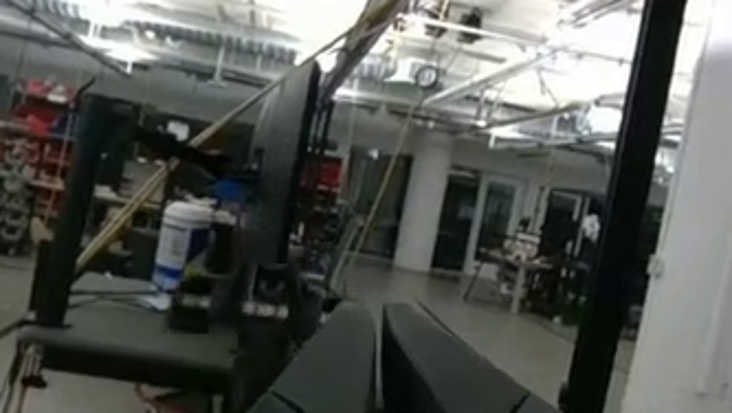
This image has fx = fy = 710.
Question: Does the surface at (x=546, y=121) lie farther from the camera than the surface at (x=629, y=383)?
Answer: Yes.

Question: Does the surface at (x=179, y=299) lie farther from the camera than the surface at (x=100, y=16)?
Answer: No.

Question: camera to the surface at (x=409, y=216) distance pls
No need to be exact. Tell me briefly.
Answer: It's about 17 feet away.

